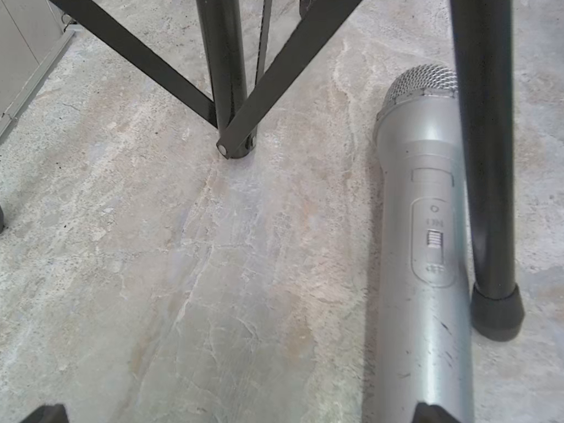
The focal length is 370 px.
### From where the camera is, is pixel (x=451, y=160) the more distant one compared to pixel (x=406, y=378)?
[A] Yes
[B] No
A

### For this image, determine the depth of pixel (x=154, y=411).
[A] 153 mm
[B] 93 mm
A

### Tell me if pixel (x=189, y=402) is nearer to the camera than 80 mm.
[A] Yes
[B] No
B

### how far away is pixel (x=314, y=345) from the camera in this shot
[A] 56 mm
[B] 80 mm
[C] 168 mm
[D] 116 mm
C

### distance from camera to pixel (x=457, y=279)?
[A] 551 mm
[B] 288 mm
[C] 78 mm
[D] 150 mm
D

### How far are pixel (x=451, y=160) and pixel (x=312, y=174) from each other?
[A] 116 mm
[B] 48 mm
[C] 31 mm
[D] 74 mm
D

